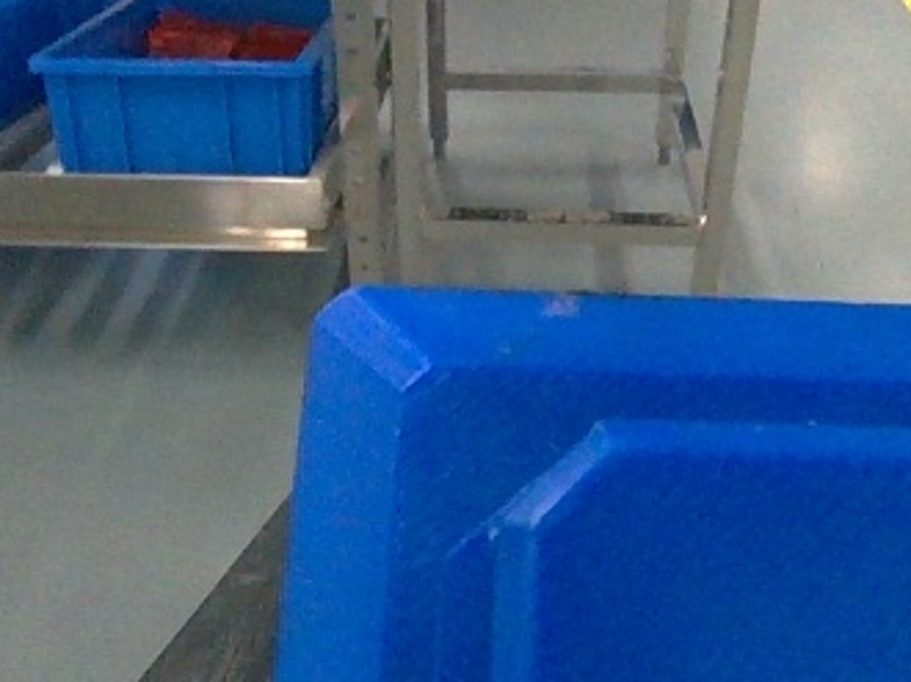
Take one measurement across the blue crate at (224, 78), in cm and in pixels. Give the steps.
True span ≈ 37.4 cm
Edges: (45, 78), (335, 78)
Span in the image = 335 − 45 = 290 px
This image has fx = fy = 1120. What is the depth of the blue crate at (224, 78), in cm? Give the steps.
Depth = focal length × true span ÷ span in the image = 1120 × 37.4 ÷ 290 = 144.4 cm
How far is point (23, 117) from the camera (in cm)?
171.2
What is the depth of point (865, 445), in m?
0.063
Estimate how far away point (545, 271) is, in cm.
197.6
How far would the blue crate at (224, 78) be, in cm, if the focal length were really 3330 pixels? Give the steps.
Depth = focal length × true span ÷ span in the image = 3330 × 37.4 ÷ 290 = 429.5 cm
